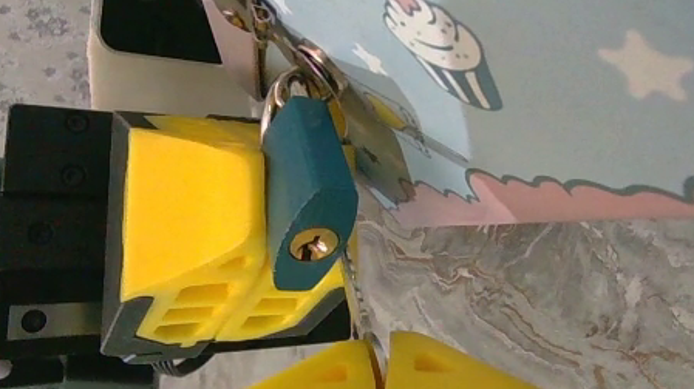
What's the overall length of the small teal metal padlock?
3.9 cm
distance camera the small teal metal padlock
9.2 cm
